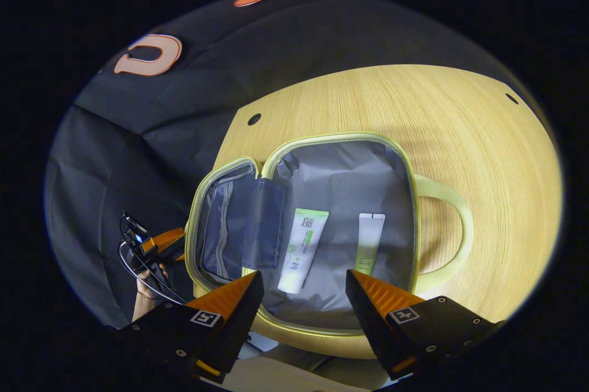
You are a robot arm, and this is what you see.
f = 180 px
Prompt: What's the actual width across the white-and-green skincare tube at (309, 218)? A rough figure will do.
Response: About 2 inches

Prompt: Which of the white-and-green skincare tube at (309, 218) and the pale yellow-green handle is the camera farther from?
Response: The white-and-green skincare tube

